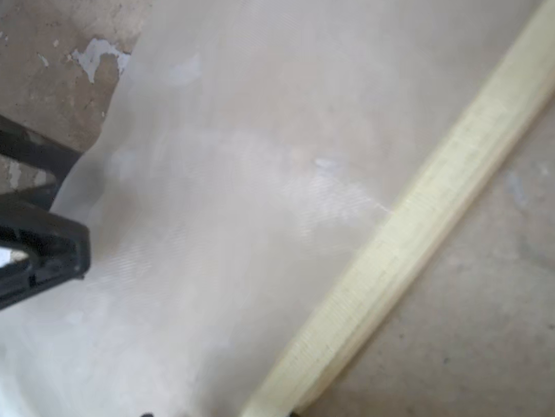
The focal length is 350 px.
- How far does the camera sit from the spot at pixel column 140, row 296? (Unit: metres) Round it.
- around 0.12 metres
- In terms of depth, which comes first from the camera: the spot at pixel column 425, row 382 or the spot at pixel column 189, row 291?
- the spot at pixel column 425, row 382
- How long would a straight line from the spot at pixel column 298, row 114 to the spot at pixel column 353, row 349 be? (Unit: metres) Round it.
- around 0.07 metres
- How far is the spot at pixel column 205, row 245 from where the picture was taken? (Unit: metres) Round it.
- around 0.11 metres
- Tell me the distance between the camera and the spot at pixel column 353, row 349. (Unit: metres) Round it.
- around 0.10 metres
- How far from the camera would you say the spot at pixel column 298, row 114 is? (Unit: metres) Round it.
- around 0.11 metres
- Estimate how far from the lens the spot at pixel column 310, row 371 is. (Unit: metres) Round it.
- around 0.09 metres
